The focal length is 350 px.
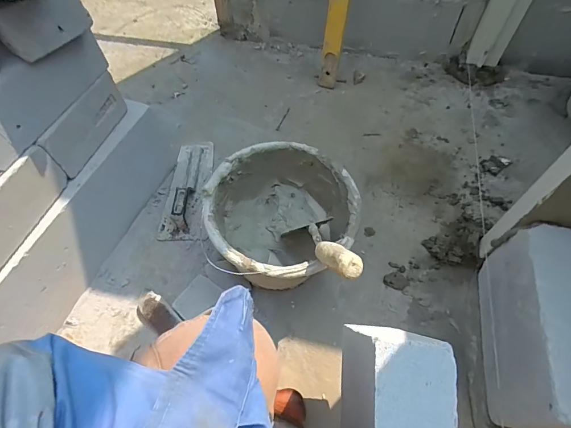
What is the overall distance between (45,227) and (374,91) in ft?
2.941

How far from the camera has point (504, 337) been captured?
594mm

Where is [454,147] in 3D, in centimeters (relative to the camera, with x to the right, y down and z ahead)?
(45.0, -17.8, 92.7)

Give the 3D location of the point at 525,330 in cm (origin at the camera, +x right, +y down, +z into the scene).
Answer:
(37.5, 18.2, 54.3)

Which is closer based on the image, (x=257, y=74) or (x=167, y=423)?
(x=167, y=423)

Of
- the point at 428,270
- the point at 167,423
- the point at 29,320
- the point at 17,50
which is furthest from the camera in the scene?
the point at 428,270

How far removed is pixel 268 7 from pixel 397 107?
1.629 feet

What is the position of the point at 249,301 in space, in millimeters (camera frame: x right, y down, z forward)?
(-26, 65, 256)

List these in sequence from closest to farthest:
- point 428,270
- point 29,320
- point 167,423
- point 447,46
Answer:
point 167,423
point 29,320
point 428,270
point 447,46

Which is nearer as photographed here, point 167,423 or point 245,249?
point 167,423

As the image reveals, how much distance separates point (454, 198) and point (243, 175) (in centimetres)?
50.9

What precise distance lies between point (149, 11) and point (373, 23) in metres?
0.826

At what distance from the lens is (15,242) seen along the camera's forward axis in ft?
1.858

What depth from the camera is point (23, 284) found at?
0.590 m

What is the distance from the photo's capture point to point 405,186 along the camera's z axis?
34.30 inches

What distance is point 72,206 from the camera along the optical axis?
0.645m

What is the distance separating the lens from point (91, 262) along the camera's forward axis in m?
0.743

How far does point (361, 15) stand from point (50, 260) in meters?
0.992

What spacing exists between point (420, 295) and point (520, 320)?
19.0 cm

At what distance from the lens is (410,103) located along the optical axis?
3.327 ft

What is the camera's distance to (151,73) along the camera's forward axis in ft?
3.583

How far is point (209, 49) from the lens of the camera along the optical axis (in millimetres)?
1150

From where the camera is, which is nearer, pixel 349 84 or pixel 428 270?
pixel 428 270
